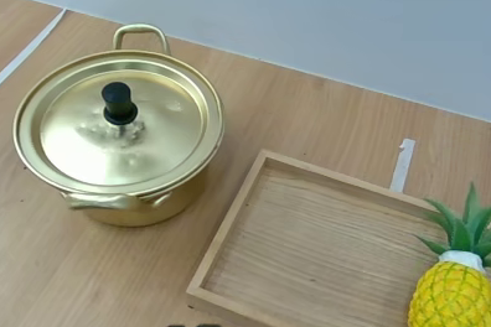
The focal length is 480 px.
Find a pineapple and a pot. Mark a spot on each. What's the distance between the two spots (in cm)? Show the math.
Pineapple: pixel (455, 317), depth ≈ 32.0 cm
Pot: pixel (122, 128), depth ≈ 39.3 cm
Difference in the image plane ≈ 27.8 cm
Depth difference = 39.3 - 32.0 = 7.3 cm
Straight-line distance = sqrt(difference in the image plane^2 + depth difference^2) = sqrt(27.8^2 + 7.3^2) = 28.7 cm
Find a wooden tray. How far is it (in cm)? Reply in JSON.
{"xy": [314, 261], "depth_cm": 40.5}
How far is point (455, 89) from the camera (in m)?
0.50
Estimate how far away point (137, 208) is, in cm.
36.2
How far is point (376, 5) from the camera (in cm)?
45.9
